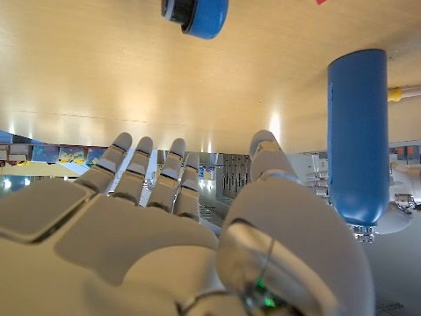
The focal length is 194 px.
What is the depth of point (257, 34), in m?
0.226
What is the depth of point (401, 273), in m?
2.788
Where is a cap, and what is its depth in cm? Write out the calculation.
Position in the image: (194, 16)
Edges: (166, 19), (225, 19)
Size in pixels = 225 − 166 = 59 px
Physical size ≈ 4.9 cm
Depth = focal length × physical size / size in pixels = 194 × 4.9 / 59 = 16.1 cm
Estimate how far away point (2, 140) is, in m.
3.925
